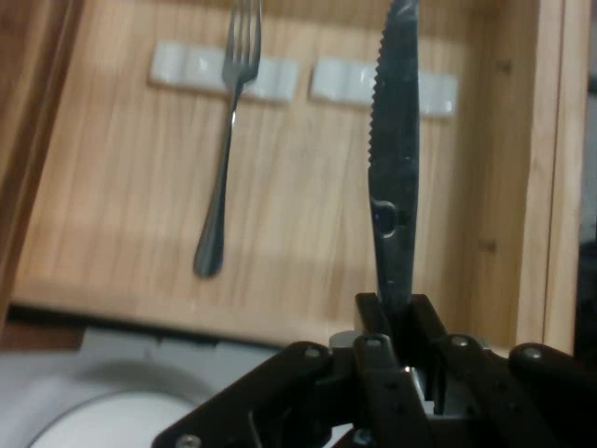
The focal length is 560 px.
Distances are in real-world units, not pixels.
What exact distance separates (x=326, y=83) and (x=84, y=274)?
23.4 centimetres

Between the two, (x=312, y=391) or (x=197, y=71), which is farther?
(x=197, y=71)

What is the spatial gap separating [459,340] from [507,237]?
0.819ft

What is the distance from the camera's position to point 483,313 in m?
0.39

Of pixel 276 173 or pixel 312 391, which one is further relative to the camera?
pixel 276 173

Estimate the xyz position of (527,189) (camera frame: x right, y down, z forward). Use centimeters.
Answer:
(14.0, -2.1, 34.9)

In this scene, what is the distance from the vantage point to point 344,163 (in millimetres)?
441

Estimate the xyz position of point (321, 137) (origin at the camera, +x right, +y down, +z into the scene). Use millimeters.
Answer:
(17, -68, 445)

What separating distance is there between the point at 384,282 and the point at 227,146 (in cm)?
29.1

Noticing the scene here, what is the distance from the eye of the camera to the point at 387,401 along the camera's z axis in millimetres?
105

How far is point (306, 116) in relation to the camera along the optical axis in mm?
448

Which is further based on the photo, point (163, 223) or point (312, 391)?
point (163, 223)

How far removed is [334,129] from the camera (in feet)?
1.46

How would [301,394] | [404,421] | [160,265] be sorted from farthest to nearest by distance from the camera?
1. [160,265]
2. [301,394]
3. [404,421]

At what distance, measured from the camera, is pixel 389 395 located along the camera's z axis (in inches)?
4.23

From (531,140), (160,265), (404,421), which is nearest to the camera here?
(404,421)

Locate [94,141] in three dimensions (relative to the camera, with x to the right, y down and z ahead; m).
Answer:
(-0.159, -0.064, 0.443)

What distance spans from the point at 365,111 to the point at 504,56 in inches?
4.38

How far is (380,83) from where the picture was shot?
0.537ft

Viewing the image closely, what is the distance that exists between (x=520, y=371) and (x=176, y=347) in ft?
1.05

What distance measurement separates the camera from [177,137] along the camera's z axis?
17.48 inches

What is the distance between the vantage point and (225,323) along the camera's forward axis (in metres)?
0.37

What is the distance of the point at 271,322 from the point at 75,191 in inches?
7.41
